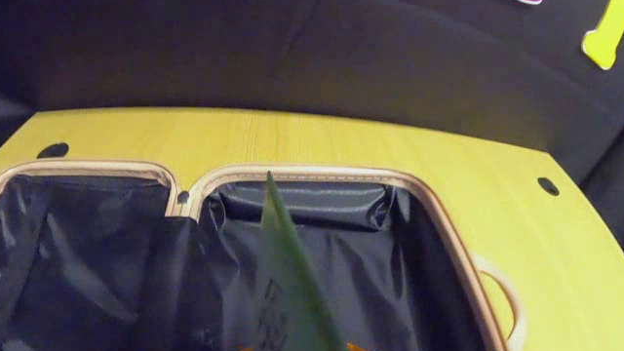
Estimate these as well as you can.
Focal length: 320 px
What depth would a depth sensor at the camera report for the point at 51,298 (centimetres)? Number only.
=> 15.4
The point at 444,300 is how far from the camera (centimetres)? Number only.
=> 21.6
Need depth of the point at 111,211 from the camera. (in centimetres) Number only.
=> 23.2
